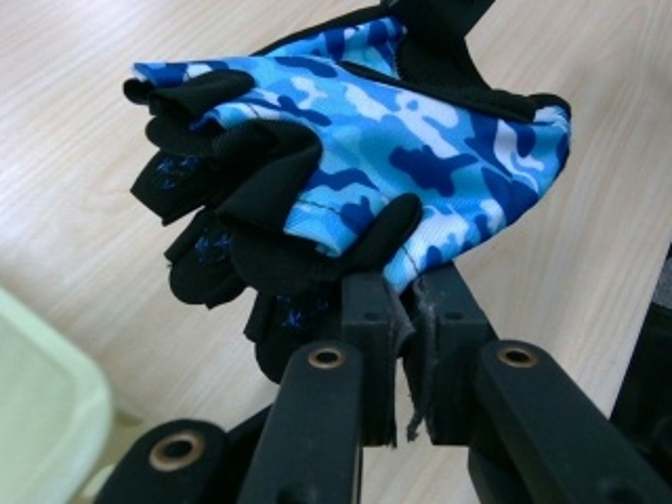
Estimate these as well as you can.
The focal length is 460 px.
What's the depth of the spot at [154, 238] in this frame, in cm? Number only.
22.8

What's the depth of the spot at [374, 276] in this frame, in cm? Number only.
9.2

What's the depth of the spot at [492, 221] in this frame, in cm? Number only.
10.1

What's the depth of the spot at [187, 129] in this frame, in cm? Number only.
9.1

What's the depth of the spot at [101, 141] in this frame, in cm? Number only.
26.7

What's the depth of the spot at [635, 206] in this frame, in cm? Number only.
21.8

